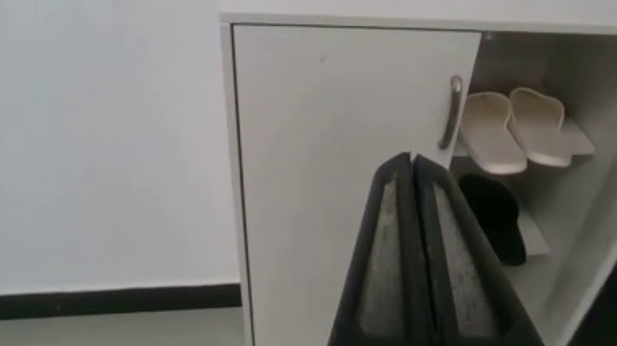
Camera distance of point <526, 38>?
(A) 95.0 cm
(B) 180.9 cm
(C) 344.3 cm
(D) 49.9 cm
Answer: D
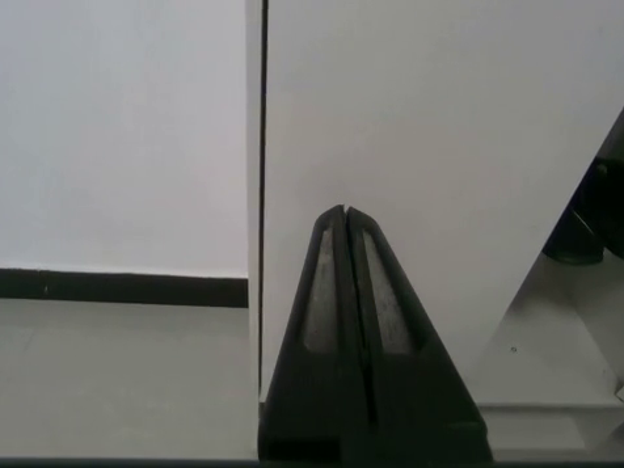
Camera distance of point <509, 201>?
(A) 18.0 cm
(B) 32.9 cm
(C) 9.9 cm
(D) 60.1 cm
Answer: A
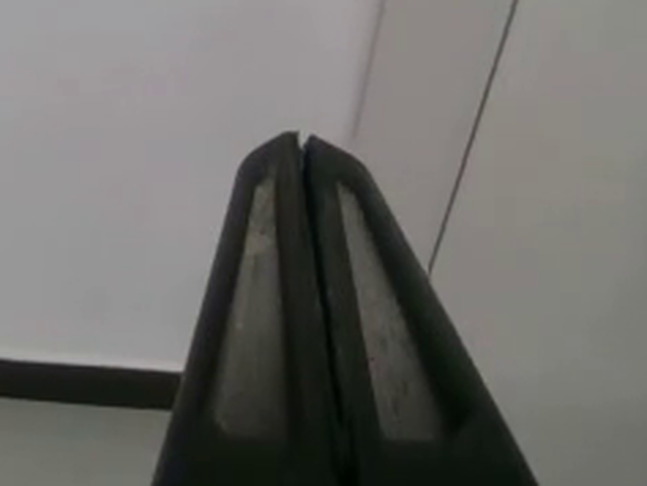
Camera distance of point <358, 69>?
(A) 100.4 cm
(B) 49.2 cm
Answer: B
